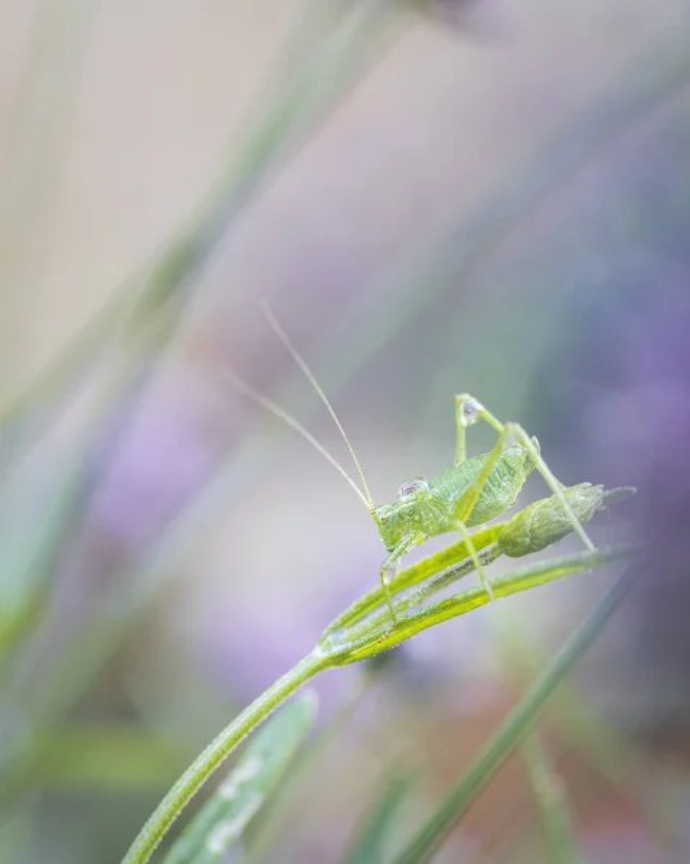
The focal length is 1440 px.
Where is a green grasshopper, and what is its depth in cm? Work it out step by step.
Position in the image: (444, 488)
Opposite edges: (231, 379), (594, 546)
Size in the image = sqrt((594 - 231)^2 + (546 - 379)^2) = 400 px
Physical size: about 2.4 cm
Distance = focal length * physical size / size in the image = 1440 * 2.4 / 400 = 8.6 cm
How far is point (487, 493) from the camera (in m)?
0.084
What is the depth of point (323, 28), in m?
0.114
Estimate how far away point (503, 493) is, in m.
0.085
